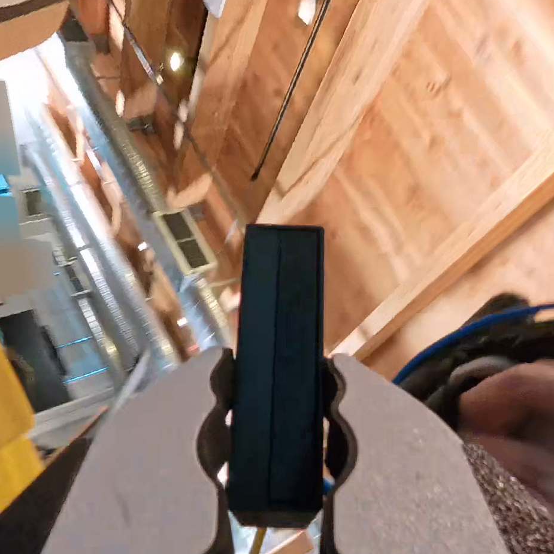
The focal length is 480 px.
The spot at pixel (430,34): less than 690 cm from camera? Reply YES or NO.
YES

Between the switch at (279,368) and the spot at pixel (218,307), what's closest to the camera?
switch at (279,368)

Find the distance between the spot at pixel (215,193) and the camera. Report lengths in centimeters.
524.5

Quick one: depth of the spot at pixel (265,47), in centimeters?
420.8

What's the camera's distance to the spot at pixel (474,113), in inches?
114.8

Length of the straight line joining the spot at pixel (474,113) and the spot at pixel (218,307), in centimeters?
247.2

